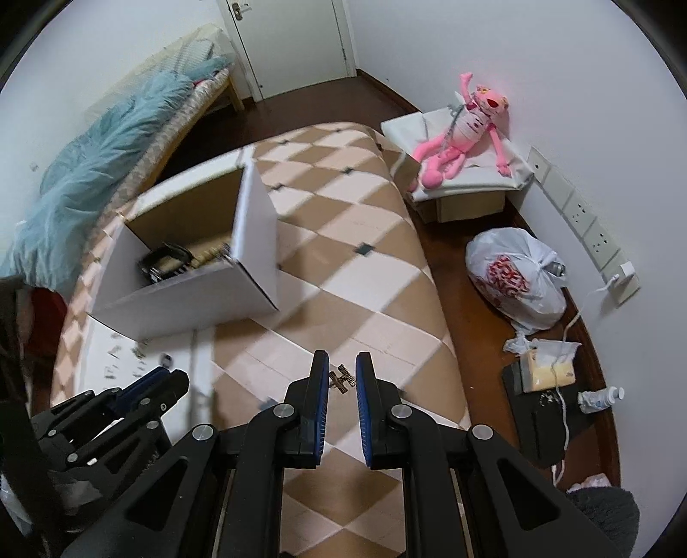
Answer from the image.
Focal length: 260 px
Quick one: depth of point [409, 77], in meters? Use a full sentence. In this image, the depth of point [409, 77] is roughly 0.982 m.
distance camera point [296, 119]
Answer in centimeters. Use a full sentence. Along the camera's viewing axis, point [296, 119] is 141.0 cm out.
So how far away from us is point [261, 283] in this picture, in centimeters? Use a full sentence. Measured from the camera, point [261, 283] is 18.1 cm away.
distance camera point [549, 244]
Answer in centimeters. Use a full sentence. The distance between the lens and point [549, 244] is 55.2 cm.
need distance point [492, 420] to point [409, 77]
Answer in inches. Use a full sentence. The Euclidean distance from point [492, 420] to point [409, 77] measures 58.1 in.
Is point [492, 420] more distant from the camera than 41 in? No
